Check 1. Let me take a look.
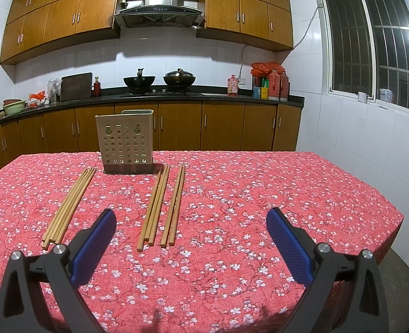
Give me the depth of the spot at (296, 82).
70.6 inches
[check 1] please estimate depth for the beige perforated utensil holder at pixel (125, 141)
15.0 inches
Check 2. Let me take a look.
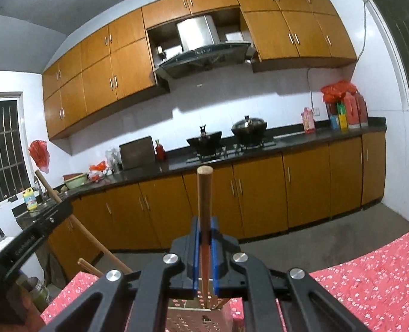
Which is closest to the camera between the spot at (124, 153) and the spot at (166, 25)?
The spot at (166, 25)
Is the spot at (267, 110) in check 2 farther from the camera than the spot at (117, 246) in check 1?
Yep
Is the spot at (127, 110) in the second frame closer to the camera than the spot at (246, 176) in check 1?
Nope
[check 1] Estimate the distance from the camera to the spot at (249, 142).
70.0 inches
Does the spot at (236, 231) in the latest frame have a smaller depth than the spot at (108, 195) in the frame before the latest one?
Nope
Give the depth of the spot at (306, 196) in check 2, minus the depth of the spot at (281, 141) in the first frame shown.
-22.9 inches
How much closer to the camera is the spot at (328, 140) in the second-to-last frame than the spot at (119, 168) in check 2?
19.2 inches
